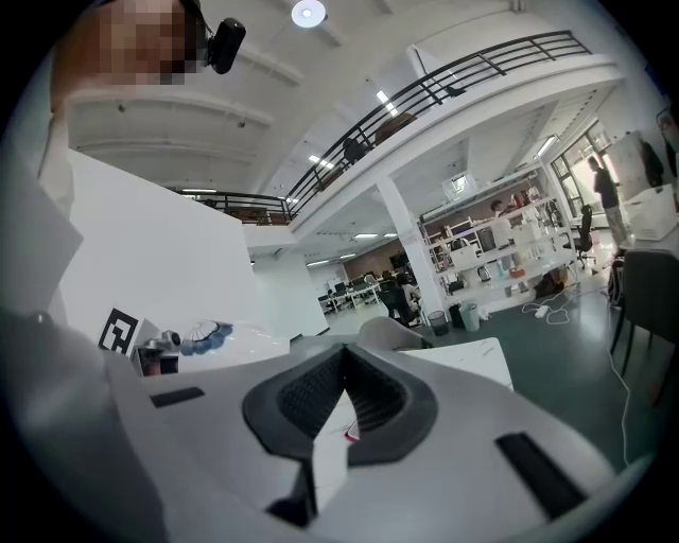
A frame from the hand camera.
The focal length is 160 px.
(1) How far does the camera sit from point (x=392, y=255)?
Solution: 7.14 m
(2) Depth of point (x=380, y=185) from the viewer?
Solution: 2.27 m
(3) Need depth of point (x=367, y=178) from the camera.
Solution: 2.33 m
